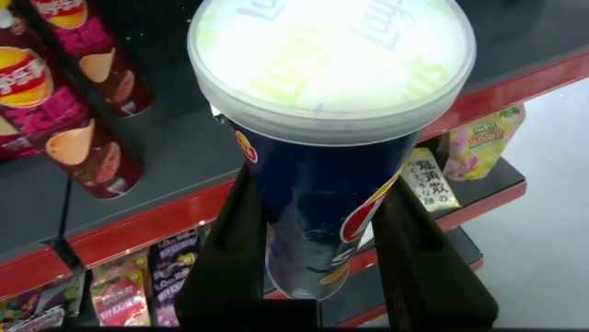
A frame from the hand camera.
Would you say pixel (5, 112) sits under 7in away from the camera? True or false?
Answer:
False
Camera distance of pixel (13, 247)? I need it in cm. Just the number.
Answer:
32.0
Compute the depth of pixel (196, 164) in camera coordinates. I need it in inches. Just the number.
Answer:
14.1
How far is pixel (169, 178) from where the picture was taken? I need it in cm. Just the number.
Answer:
35.0
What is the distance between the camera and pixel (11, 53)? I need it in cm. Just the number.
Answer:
21.7
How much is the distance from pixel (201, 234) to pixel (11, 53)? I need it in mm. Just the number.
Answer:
575
